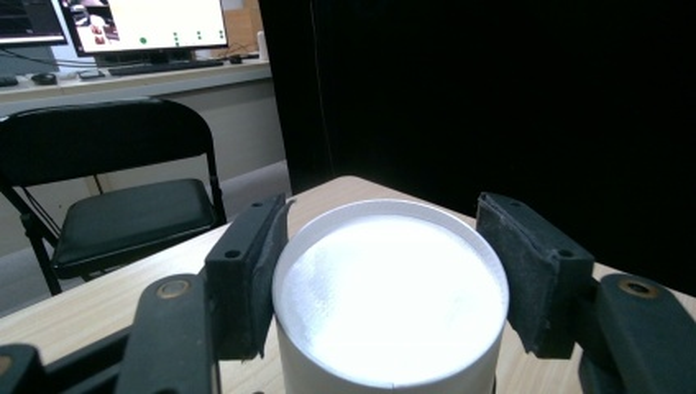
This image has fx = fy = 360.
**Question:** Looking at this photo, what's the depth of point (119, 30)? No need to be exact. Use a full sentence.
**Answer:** Point (119, 30) is at a depth of 1464 mm.

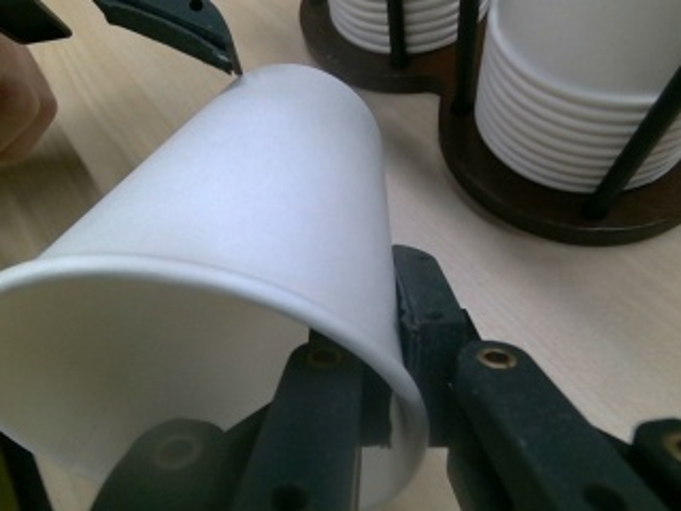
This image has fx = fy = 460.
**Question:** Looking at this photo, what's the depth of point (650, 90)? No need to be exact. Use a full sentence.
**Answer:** Point (650, 90) is at a depth of 119 mm.

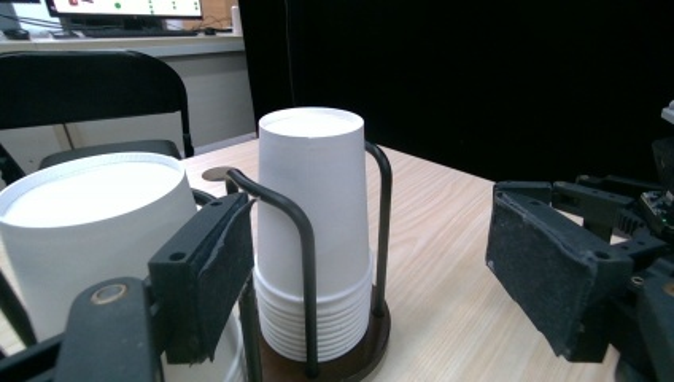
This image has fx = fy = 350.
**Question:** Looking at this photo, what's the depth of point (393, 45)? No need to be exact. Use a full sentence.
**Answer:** Point (393, 45) is at a depth of 1214 mm.

